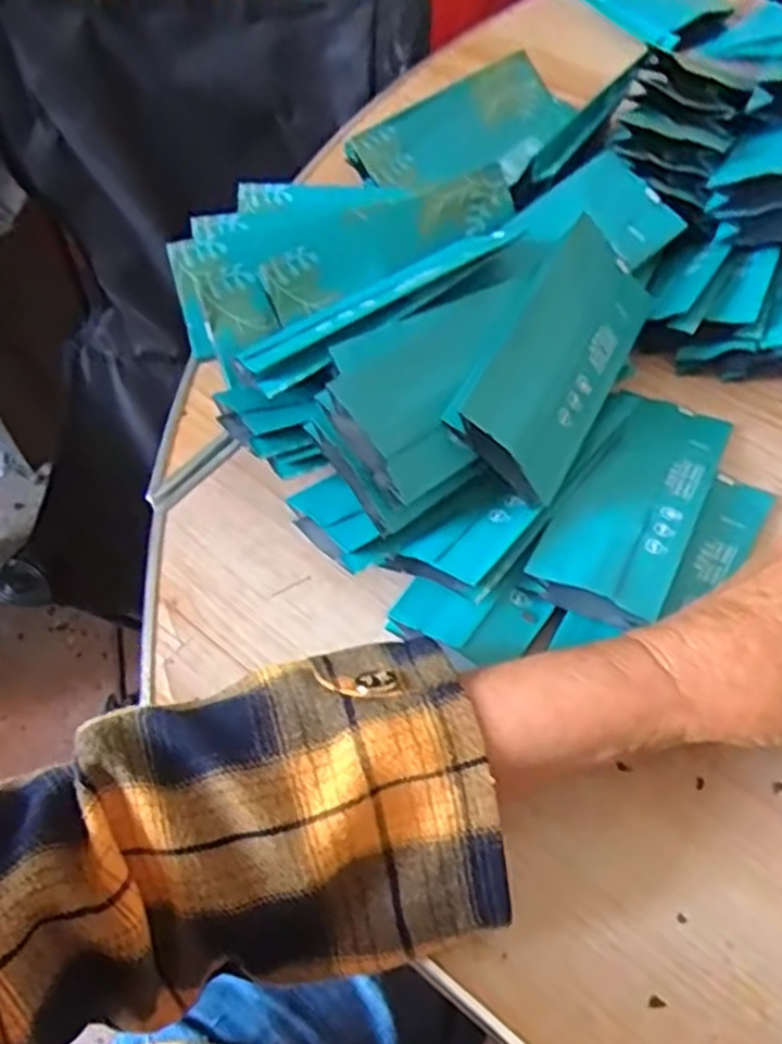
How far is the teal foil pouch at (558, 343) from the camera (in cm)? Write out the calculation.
Opposite edges: (621, 267), (491, 469)
Actual span ≈ 10.3 cm
Span in pixels = sqrt((621 - 491)^2 + (469 - 267)^2) = 240 px
Focal length ≈ 810 px
Distance from the camera = focal length * actual span / span in pixels = 810 * 10.3 / 240 = 34.8 cm
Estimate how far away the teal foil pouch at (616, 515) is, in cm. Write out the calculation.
Opposite edges: (669, 404), (584, 615)
Actual span ≈ 9.7 cm
Span in pixels = sqrt((669 - 584)^2 + (615 - 404)^2) = 227 px
Distance from the camera = focal length * actual span / span in pixels = 810 * 9.7 / 227 = 34.6 cm
